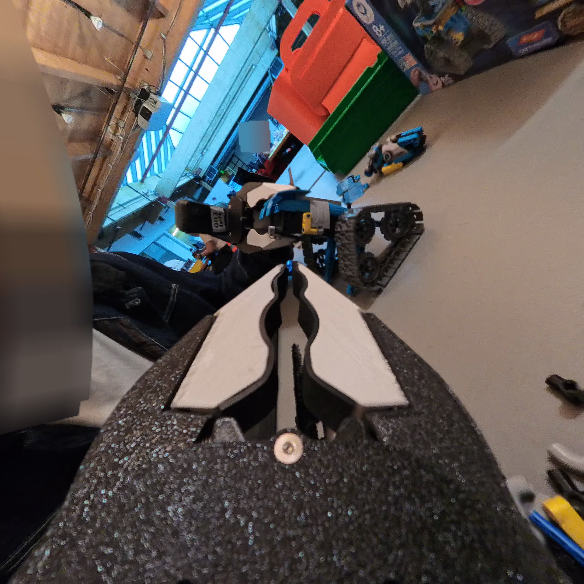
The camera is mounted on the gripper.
* **the surface at x=381, y=82 to the surface at x=352, y=162 dist:** 15.8 cm.
* **viewer distance to the surface at x=171, y=307:** 46.1 cm.
* **the surface at x=352, y=162 depth from viewpoint:** 60.9 cm.
* **depth at the surface at x=221, y=471:** 4.8 cm.
* **closer to viewer the surface at x=194, y=346 vs the surface at x=320, y=53:** The surface at x=194, y=346.
* **the surface at x=381, y=82 distance to camera:** 52.4 cm.
* **the surface at x=437, y=551 z distance from camera:** 3.9 cm.
* **direct distance the surface at x=194, y=346–the surface at x=320, y=53:** 87.8 cm.
